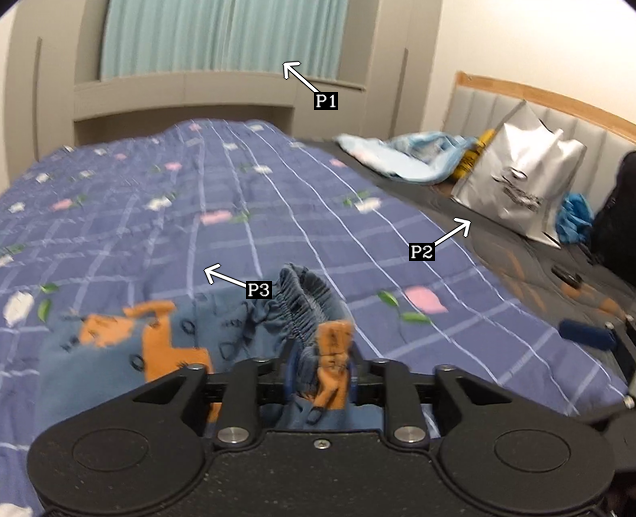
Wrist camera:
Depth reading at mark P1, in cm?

191.1 centimeters

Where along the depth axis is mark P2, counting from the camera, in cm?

65.0 centimeters

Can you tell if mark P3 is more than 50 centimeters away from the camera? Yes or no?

no

